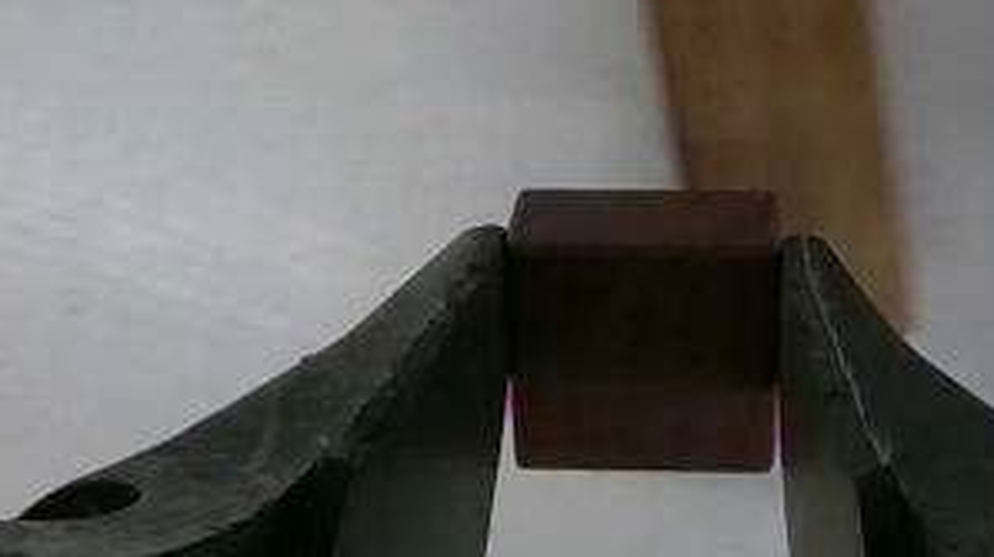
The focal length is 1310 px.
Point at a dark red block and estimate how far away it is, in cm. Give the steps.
Pixel: (638, 288)
Edge pixels: (643, 191), (643, 468)
Span in the image = 468 - 191 = 277 px
Actual span: about 3.1 cm
Depth = focal length * actual span / span in the image = 1310 * 3.1 / 277 = 14.7 cm
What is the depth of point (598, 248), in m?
0.139
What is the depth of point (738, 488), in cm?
21.4
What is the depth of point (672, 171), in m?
0.197
